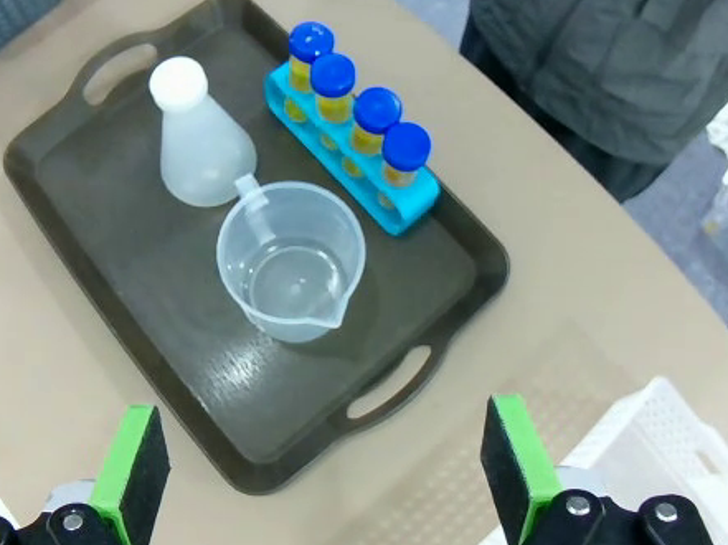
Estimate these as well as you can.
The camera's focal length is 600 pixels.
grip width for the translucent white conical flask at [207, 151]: 0.061 meters
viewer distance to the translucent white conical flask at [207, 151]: 0.447 meters
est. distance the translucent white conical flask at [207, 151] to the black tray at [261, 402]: 0.200 meters
